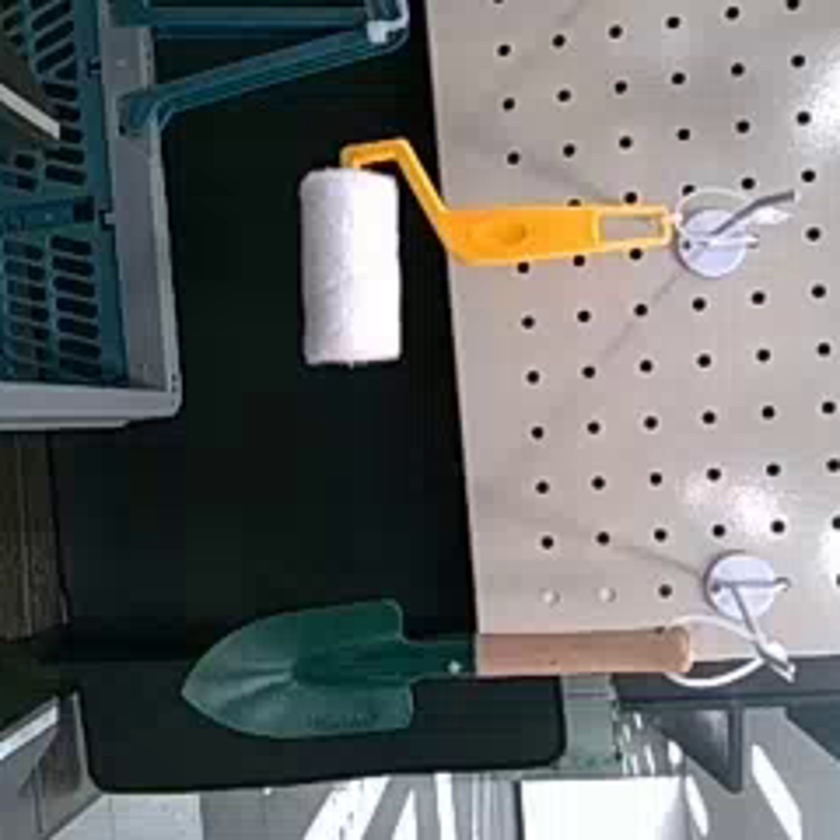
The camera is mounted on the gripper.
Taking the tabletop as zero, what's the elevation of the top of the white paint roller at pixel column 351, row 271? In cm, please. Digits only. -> 11.8
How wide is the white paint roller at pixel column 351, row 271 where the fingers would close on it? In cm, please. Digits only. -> 4.0
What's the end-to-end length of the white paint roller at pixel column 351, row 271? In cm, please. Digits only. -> 8.0
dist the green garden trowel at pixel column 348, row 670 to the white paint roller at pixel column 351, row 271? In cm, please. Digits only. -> 16.9
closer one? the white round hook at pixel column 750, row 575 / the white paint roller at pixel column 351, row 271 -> white paint roller
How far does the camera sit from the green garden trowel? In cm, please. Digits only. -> 32.2
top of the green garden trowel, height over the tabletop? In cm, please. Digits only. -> 13.1
